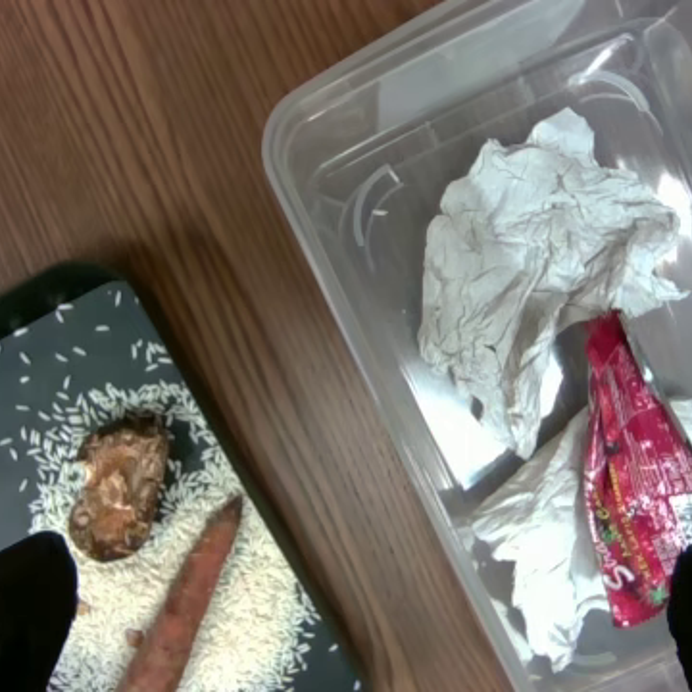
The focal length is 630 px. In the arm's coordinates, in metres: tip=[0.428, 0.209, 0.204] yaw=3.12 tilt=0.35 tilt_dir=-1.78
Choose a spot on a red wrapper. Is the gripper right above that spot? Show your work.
Red wrapper: pixel (652, 498)
Going straight down, the gripper lands at: (343, 366)
Offset right in the image ≈ 0.133 m
Offset up in the image ≈ -0.050 m
Image right, in the arm's axes = (cos(yaw), sin(yaw)) = (cos(3.12), sin(3.12)) = (-1.000, 0.022)
Image up, in the arm's axes = (-sin(yaw), cos(yaw)) = (-0.022, -1.000)
Move = offset right × image right + offset up × image up = 0.133 × (-1.000, 0.022) + (-0.050) × (-0.022, -1.000) = (-0.132, 0.053) m
New position = tip + move = (0.428, 0.209) + (-0.132, 0.053) = (0.296, 0.262) m
Length of the move = √((-0.132)² + 0.053²) = 0.142 m
Lined up (within 0.02 m)? 0.142 ≥ 0.02, so no
